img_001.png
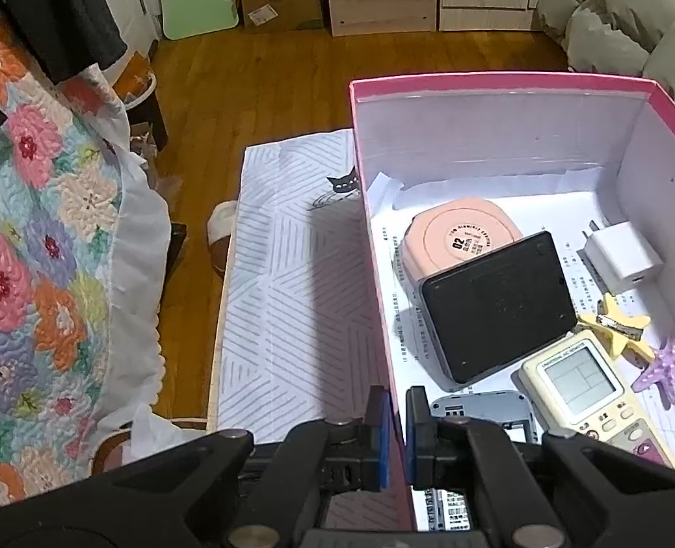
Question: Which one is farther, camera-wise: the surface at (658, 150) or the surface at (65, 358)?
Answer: The surface at (65, 358)

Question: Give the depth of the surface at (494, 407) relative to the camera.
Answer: Around 23.8 cm

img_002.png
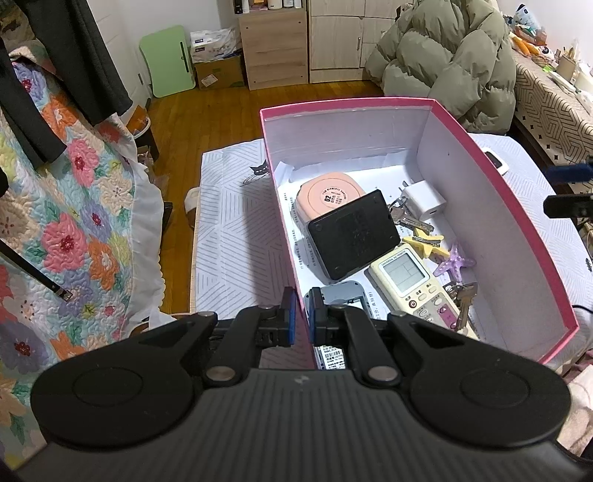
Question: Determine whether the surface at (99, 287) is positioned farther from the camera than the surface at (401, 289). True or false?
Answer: True

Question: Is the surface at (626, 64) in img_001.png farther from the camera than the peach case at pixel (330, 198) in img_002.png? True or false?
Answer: True

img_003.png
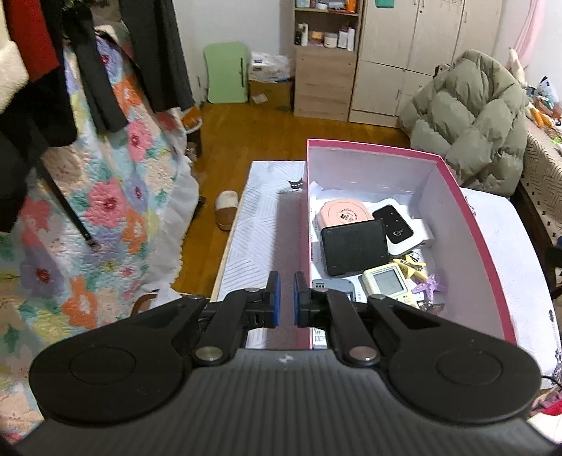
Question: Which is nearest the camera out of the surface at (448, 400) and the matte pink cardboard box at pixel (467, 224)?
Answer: The surface at (448, 400)

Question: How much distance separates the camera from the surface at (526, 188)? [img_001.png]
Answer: Around 32.7 cm

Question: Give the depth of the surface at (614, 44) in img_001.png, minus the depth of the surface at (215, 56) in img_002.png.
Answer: -81.7 cm

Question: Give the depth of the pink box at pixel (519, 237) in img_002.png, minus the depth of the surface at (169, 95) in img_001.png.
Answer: -158.6 cm

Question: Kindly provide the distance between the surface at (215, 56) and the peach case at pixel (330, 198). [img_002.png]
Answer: Around 192.7 cm

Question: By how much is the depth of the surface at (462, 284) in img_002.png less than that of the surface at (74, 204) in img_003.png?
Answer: 29.1 cm

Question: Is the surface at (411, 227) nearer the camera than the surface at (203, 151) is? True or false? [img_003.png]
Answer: True

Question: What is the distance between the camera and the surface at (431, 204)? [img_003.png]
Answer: Around 35.1 cm

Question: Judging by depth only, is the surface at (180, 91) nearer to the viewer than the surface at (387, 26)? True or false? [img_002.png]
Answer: False

